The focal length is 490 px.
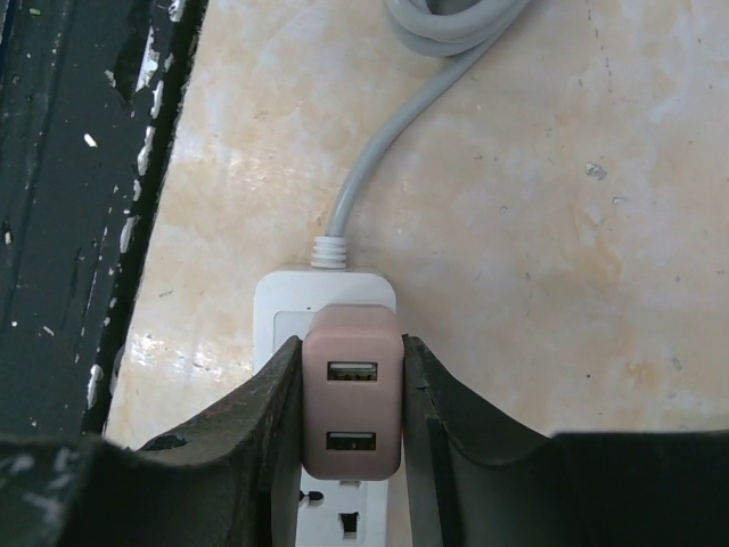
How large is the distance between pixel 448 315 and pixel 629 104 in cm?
11.0

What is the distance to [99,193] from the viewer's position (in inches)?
7.74

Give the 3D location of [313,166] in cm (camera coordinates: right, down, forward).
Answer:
(-2.0, -4.2, 19.6)

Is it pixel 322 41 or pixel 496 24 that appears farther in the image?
pixel 322 41

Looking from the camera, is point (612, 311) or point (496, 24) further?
point (612, 311)

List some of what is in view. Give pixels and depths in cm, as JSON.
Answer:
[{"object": "white socket strip", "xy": [327, 287], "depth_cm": 16.6}, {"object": "pink two-port plug", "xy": [352, 399], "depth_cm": 12.3}]

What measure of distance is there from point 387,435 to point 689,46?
0.190 m

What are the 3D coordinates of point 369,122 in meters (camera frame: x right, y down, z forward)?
(0.002, -0.059, 0.195)

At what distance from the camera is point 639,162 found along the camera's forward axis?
0.193 metres

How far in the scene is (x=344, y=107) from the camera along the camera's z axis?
194mm

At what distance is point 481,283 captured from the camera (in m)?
0.198

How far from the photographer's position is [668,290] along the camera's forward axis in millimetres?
196

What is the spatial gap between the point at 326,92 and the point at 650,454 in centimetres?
18.5

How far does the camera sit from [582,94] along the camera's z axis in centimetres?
19.2

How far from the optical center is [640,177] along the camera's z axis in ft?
0.635

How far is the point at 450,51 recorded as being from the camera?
0.167 meters

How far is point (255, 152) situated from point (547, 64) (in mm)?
120
